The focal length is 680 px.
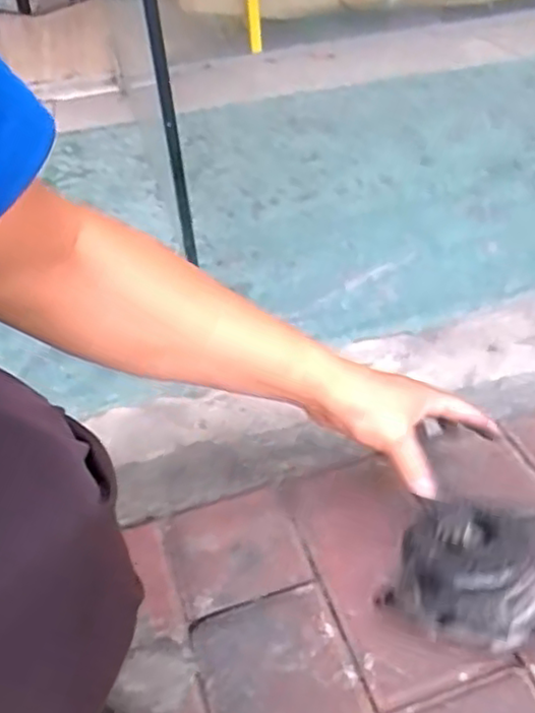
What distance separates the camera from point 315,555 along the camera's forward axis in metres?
0.604

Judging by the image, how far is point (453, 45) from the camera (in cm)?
138.3

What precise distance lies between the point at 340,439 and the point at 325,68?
0.824 meters

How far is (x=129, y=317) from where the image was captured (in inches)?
17.06

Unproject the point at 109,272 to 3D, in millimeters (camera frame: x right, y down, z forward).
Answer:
(-98, -52, 423)

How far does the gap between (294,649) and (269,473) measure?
179 millimetres

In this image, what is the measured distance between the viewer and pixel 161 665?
53.4cm

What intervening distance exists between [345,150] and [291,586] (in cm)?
65.7

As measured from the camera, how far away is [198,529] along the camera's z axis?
2.065 ft

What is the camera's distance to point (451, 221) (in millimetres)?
921

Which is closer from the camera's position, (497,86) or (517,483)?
(517,483)

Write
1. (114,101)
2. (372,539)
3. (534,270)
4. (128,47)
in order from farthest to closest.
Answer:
(128,47), (114,101), (534,270), (372,539)

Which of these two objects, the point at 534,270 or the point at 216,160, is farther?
the point at 216,160

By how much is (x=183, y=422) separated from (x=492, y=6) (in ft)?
4.080

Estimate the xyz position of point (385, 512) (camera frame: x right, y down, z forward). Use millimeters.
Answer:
(109, 142, 631)

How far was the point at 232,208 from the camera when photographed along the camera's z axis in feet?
3.133

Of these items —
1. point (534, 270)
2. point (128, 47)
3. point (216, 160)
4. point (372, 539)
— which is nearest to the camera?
point (372, 539)

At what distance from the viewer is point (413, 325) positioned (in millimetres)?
836

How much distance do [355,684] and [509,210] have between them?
671mm

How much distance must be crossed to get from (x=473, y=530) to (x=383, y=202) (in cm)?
56.5

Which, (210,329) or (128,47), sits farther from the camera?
(128,47)

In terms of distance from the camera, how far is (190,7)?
48.06 inches

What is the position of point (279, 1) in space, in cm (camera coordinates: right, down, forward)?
(2.3, -67.0, 127.2)
